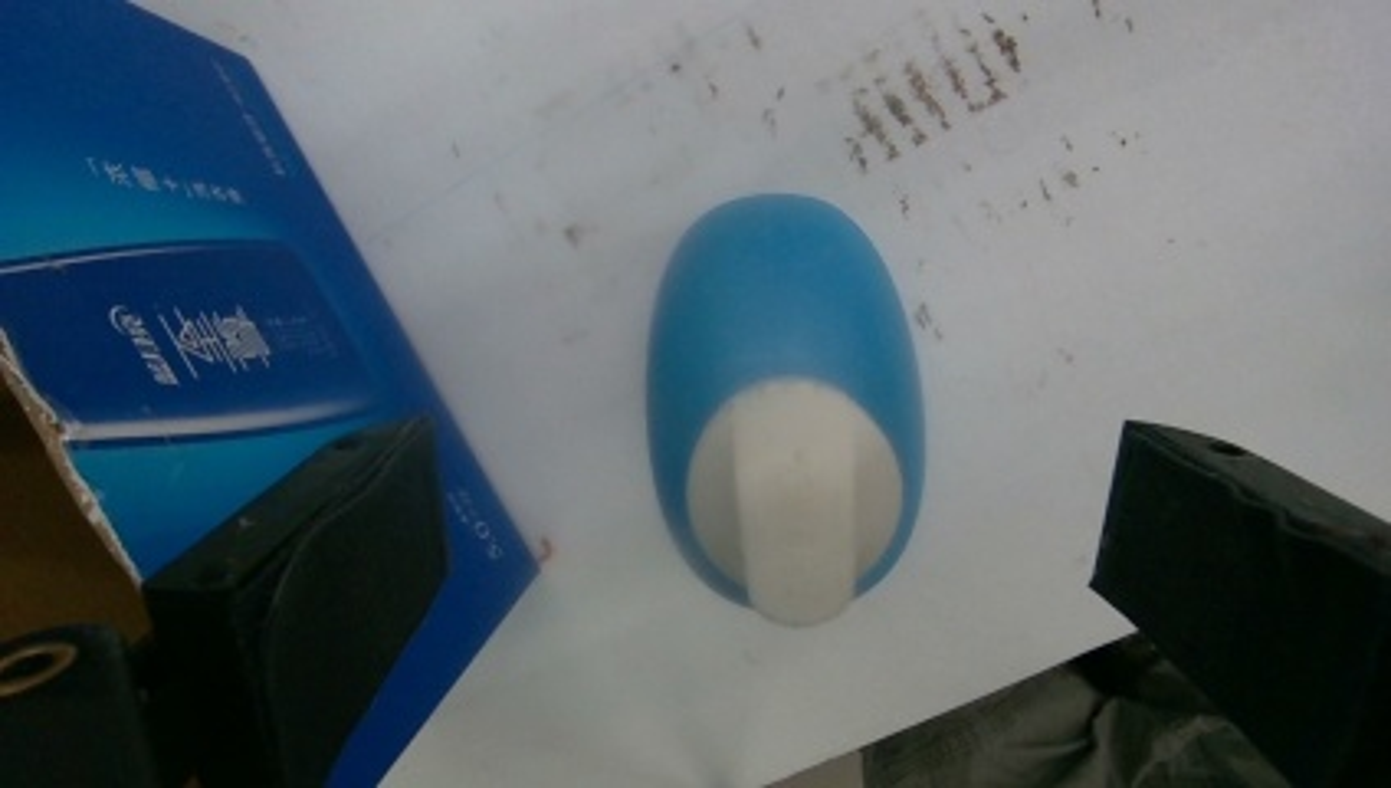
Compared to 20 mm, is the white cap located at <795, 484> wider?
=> Yes.
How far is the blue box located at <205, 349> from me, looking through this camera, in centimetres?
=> Estimated at 19.1 cm.
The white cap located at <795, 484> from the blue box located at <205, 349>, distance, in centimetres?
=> Around 17.4 cm, point to point.
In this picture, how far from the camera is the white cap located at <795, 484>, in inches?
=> Approximately 4.0 in.
